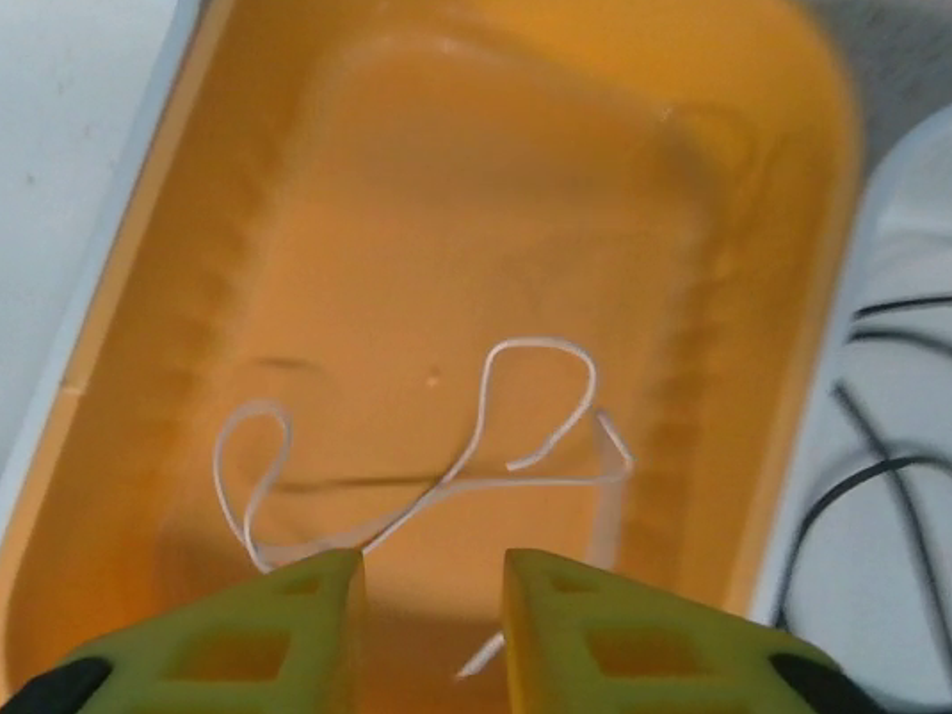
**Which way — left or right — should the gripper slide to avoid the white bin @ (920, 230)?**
left

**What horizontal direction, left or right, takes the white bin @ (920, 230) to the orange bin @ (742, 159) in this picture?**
left

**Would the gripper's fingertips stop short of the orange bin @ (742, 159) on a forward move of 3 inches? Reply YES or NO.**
YES

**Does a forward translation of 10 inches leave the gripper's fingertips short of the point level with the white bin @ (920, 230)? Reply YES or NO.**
NO

